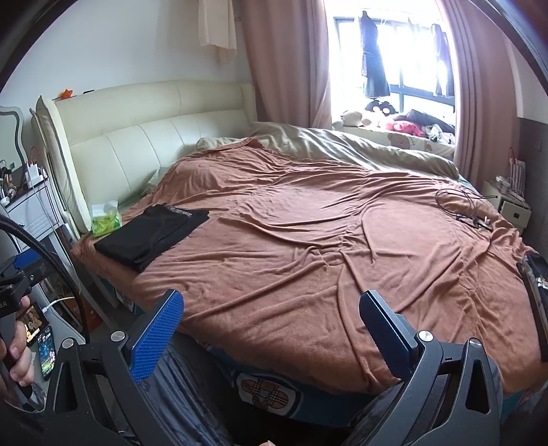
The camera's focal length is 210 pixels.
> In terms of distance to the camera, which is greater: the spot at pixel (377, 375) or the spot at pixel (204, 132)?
the spot at pixel (204, 132)
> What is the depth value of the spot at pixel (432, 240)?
48.0 centimetres
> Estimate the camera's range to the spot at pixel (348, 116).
145.9 centimetres
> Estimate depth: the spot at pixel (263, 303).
37.4 centimetres
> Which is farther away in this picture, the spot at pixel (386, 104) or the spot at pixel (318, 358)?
the spot at pixel (386, 104)
